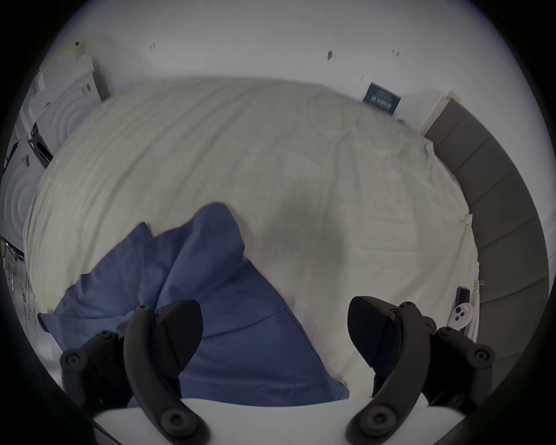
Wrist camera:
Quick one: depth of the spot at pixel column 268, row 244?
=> Approximately 22.2 cm.
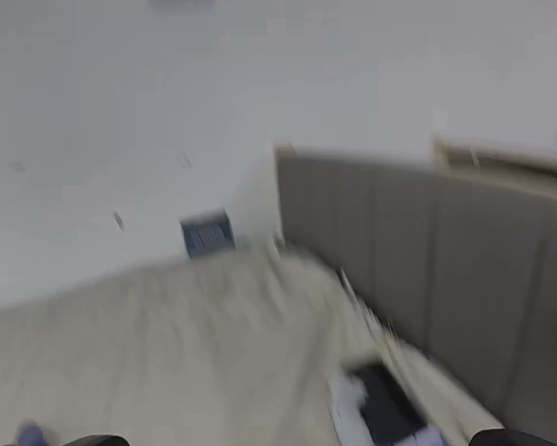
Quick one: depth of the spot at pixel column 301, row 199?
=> Approximately 92.9 cm.
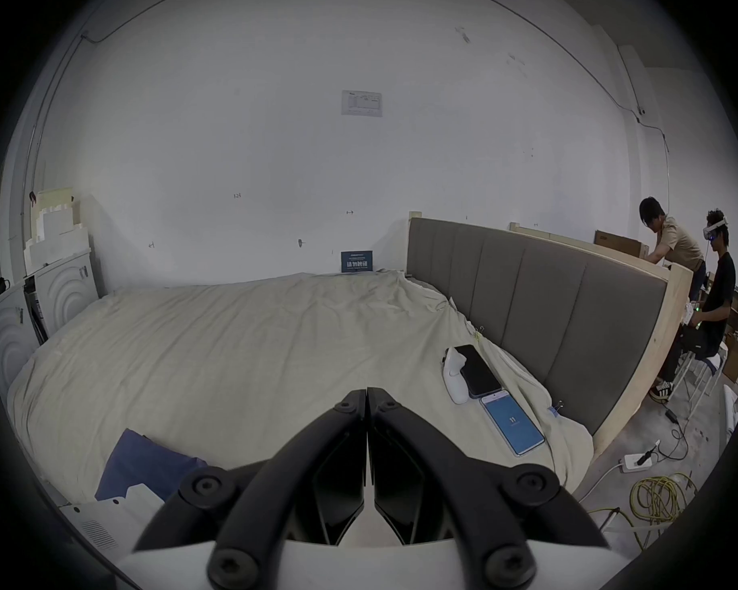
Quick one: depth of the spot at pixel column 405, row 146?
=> Approximately 108.3 cm.
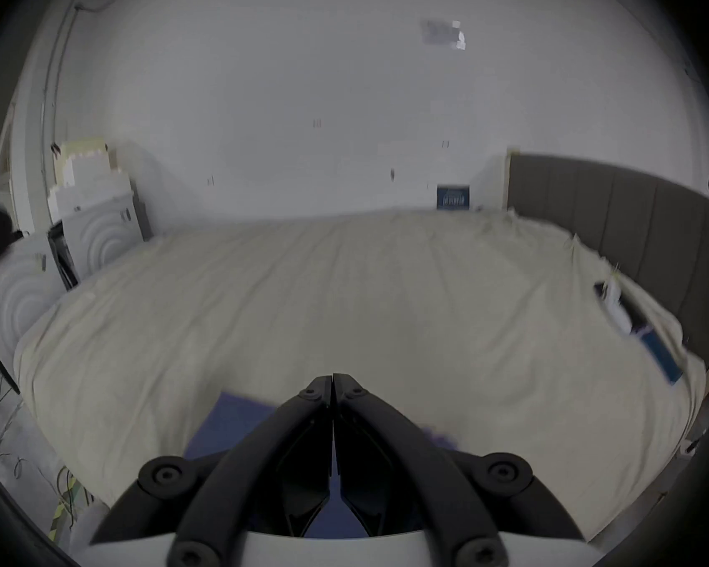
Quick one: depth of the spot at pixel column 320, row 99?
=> Approximately 87.7 cm.
